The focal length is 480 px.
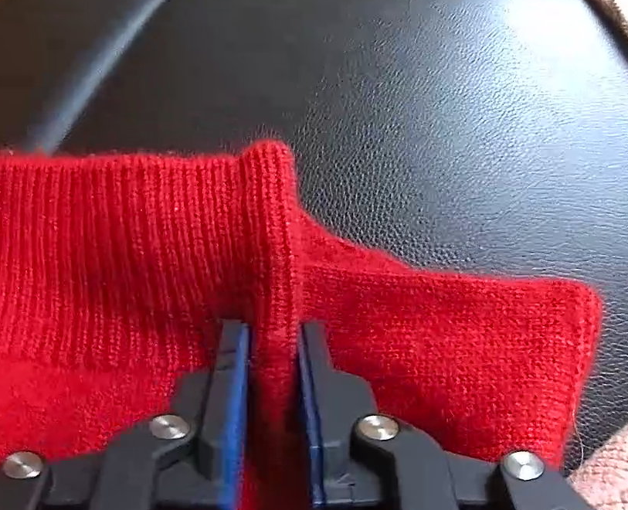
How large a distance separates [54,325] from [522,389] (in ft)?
0.472

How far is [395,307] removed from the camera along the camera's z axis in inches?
5.22

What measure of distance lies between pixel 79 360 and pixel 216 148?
106 millimetres

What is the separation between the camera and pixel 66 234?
0.138 metres

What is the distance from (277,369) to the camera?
11.7cm

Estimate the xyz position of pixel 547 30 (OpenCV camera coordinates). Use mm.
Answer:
(132, -118, 217)

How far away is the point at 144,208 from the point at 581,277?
5.90 inches

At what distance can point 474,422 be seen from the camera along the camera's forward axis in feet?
0.366

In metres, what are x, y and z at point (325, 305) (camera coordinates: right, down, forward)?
(0.003, 0.015, 0.138)

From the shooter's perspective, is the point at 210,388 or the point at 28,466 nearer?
the point at 28,466

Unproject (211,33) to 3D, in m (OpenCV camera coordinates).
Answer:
(-0.057, -0.126, 0.244)

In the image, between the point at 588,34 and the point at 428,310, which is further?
the point at 588,34

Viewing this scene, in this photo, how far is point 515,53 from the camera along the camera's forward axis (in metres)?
0.210

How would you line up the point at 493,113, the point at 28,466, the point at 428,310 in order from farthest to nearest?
the point at 493,113
the point at 428,310
the point at 28,466

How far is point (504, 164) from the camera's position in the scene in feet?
0.584

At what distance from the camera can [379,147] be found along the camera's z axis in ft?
0.621

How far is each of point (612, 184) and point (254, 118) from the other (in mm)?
160

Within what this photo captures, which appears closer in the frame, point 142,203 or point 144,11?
point 142,203

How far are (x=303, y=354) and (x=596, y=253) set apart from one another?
4.65 inches

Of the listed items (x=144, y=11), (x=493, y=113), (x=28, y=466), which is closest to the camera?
(x=28, y=466)

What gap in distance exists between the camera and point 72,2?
0.298 m

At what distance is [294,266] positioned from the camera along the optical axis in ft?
0.411

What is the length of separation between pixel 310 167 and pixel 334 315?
2.90 inches
